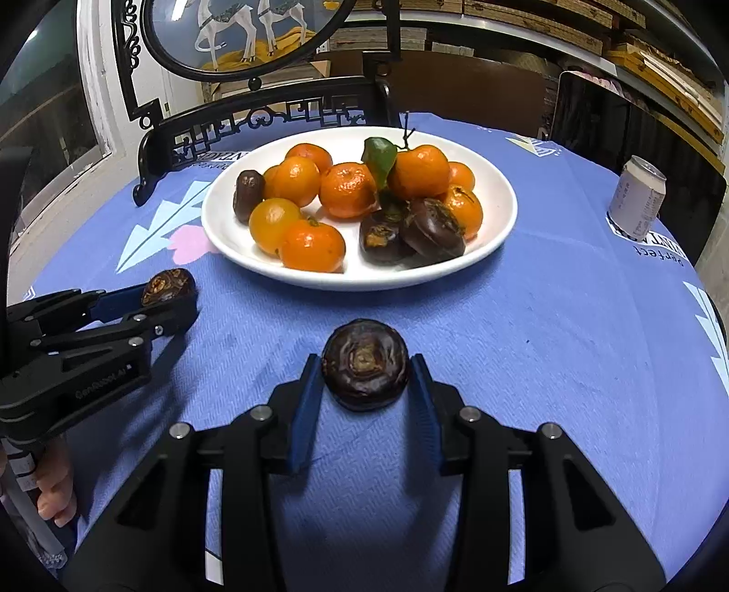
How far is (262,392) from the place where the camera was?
127 millimetres

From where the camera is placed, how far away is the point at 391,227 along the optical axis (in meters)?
0.161

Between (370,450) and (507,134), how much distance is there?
515 mm

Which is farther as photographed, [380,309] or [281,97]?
[281,97]

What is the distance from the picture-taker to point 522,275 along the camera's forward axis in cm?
17.7

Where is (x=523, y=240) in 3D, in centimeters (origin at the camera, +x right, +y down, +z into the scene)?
(13.2, -4.0, 20.4)

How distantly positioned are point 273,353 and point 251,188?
0.121 m

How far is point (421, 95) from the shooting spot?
837mm

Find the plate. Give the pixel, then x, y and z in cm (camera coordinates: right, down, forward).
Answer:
[360,278], at (-0.2, -0.5, 12.9)

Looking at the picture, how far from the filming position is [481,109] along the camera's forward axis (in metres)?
0.787

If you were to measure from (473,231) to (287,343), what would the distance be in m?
0.134

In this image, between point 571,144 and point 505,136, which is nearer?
point 505,136

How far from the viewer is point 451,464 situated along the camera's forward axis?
0.204 ft

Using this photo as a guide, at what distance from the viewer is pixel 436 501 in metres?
0.091

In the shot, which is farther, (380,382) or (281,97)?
(281,97)

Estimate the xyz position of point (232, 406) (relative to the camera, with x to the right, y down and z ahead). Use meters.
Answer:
(-0.067, 0.060, 0.121)

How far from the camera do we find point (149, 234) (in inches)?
8.86

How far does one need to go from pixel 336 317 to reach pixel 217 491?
0.376ft
